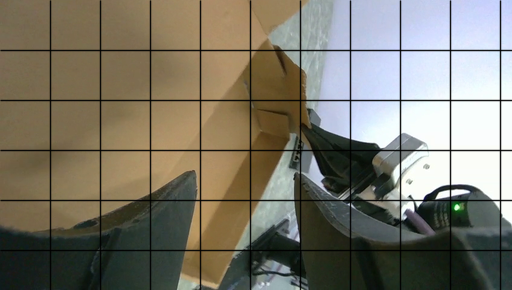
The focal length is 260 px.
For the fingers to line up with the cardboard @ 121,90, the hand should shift 8.5 cm left.
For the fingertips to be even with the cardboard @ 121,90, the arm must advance 5.8 cm.
